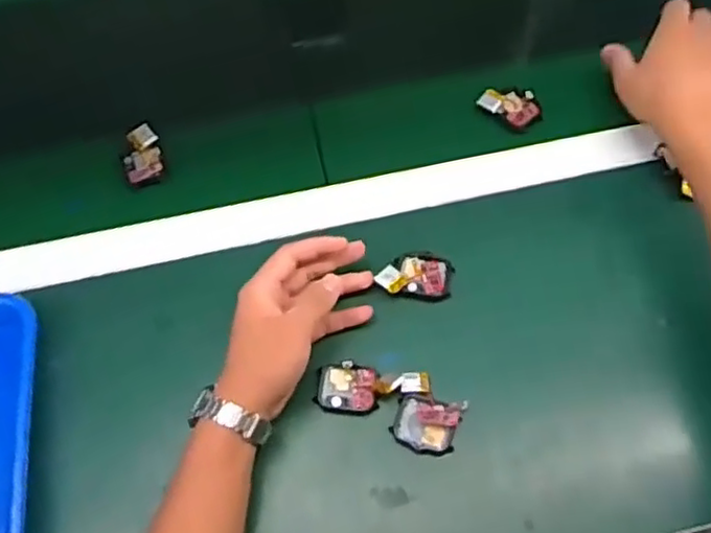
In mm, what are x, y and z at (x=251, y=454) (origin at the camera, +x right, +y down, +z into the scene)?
(-70, 127, 480)

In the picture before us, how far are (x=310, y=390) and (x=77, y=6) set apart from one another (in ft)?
1.594

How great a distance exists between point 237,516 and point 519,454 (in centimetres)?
20.2

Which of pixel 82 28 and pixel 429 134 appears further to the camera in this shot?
pixel 82 28

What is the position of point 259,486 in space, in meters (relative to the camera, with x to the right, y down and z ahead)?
(-0.068, 0.156, 0.503)

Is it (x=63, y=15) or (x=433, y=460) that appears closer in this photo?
(x=433, y=460)

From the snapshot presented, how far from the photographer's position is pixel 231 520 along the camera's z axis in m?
0.464

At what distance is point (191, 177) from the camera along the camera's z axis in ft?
2.064

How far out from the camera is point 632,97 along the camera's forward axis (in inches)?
22.08

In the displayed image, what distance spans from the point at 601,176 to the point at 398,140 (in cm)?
18.5

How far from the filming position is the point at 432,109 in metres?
0.641

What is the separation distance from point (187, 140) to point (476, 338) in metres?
0.308

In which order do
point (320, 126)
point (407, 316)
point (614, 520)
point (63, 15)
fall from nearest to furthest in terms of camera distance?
1. point (614, 520)
2. point (407, 316)
3. point (320, 126)
4. point (63, 15)

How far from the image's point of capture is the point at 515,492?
494mm

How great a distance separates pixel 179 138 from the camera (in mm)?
632

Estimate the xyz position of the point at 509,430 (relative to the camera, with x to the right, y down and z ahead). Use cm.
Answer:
(11.4, 12.1, 51.5)

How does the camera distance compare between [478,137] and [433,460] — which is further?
[478,137]

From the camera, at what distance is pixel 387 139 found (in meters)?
0.648

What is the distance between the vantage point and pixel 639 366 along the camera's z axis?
530 mm

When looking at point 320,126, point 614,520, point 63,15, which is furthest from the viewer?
point 63,15

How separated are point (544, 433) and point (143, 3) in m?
0.596

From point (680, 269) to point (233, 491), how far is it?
0.387 metres

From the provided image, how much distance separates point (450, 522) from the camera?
0.488 metres
